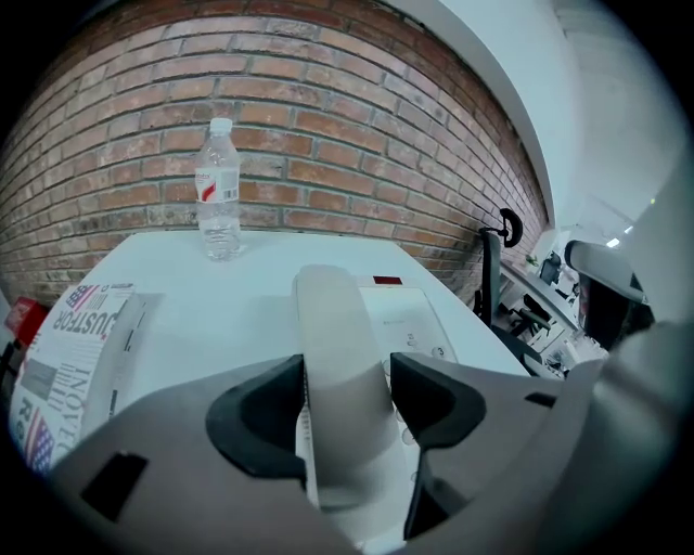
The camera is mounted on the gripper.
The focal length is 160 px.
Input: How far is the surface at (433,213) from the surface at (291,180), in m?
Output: That's roughly 0.50 meters.
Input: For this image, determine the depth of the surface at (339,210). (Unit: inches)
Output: It's 17 inches away.
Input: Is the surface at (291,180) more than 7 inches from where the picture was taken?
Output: yep
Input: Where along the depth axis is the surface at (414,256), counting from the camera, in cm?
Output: Somewhere near 66 centimeters.
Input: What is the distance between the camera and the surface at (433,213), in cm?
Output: About 56 centimeters from the camera.
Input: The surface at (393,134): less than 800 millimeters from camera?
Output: yep
